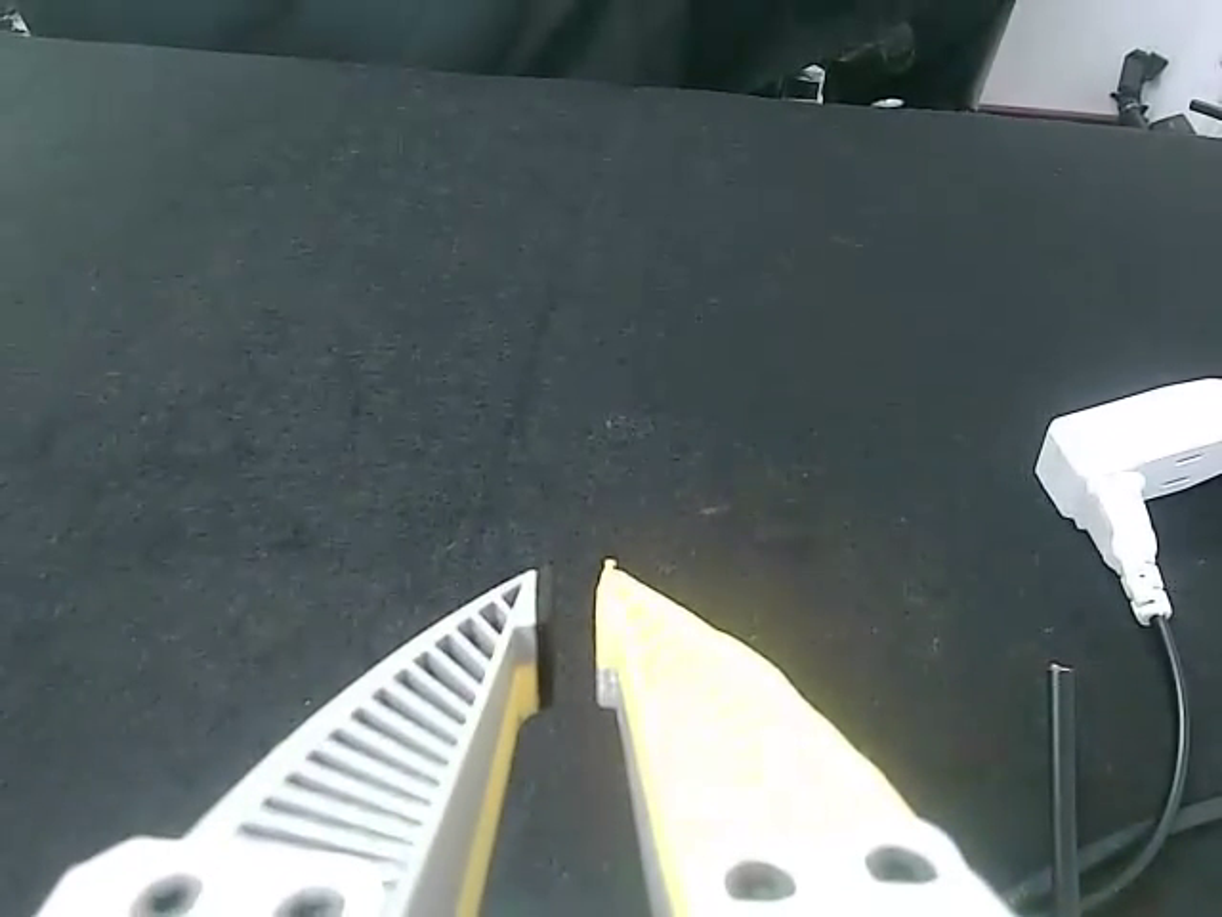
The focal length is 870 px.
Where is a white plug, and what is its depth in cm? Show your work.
Position in the image: (1121, 453)
Opposite edges: (1128, 398), (1128, 595)
Size in pixels = 595 − 398 = 197 px
Real size ≈ 5.5 cm
Depth = focal length × real size ÷ size in pixels = 870 × 5.5 ÷ 197 = 24.3 cm
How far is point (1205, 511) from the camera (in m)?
0.254
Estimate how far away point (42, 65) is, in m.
0.418
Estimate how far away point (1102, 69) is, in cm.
123.6
